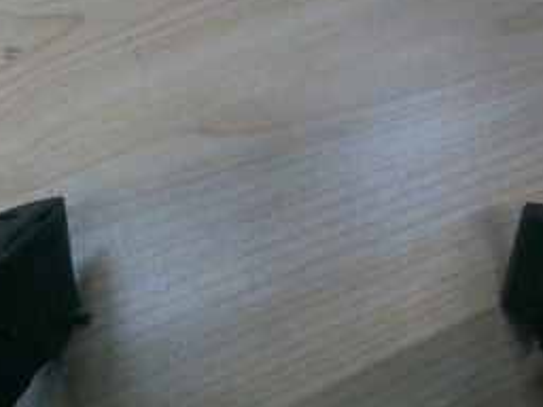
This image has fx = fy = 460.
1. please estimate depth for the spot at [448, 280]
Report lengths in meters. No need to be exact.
Approximately 0.13 m
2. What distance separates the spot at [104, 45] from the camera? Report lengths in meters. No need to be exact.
Approximately 0.15 m
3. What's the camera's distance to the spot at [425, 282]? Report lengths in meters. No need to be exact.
Approximately 0.13 m
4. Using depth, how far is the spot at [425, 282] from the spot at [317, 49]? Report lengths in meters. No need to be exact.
Approximately 0.08 m
